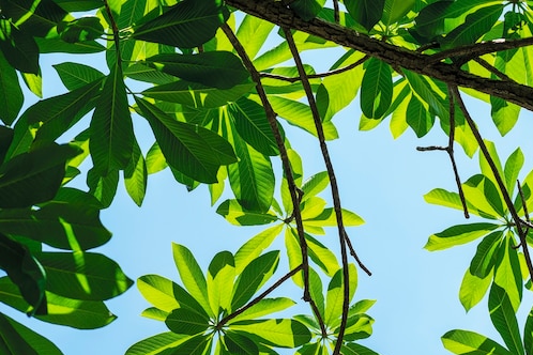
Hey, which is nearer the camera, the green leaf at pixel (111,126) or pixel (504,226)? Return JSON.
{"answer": "green leaf at pixel (111,126)"}
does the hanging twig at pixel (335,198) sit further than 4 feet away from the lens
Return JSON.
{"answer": true}
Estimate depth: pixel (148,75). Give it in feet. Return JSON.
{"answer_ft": 7.0}
